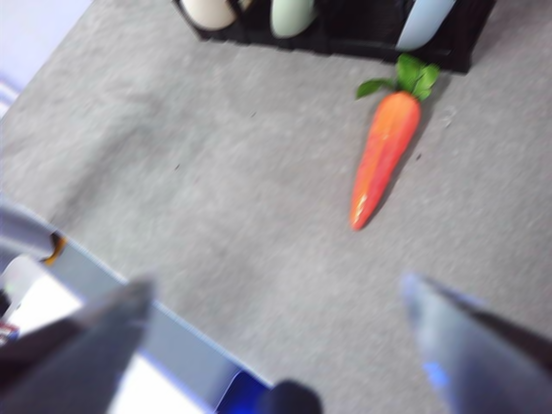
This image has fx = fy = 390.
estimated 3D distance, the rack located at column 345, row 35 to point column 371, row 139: 16.4 centimeters.
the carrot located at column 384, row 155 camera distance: 37.2 centimeters.
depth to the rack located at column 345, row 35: 47.1 centimeters.
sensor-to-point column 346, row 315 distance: 34.6 centimeters.
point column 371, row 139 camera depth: 38.5 centimeters.
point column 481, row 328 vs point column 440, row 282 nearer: Point column 481, row 328.
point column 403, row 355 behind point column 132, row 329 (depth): 20.1 centimeters.
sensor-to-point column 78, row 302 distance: 47.6 centimeters.
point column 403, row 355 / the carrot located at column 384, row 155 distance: 17.8 centimeters.
